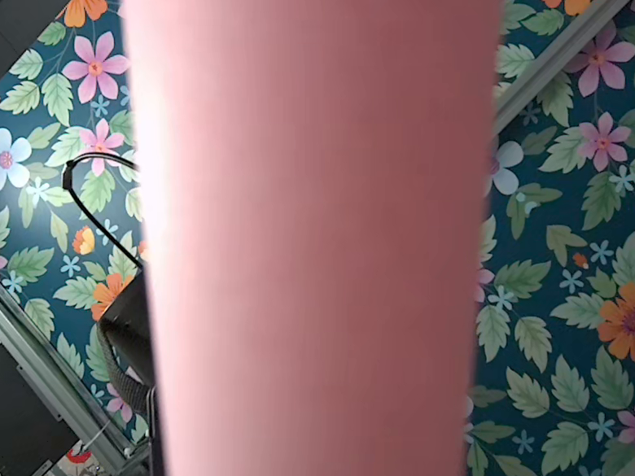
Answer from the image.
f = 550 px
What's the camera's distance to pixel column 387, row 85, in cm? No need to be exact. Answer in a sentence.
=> I'd say 5 cm.
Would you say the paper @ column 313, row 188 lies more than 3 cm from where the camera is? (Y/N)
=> Y
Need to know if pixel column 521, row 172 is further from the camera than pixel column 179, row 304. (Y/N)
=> Y
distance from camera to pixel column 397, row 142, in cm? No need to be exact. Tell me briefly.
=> About 6 cm.
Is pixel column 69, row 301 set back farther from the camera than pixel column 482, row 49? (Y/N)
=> Y
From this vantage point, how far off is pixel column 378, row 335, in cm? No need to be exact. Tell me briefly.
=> Estimated at 6 cm.
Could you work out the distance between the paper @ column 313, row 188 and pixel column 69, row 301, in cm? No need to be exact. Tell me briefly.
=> approx 86 cm
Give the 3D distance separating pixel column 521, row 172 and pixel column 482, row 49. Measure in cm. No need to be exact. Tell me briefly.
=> Estimated: 74 cm.
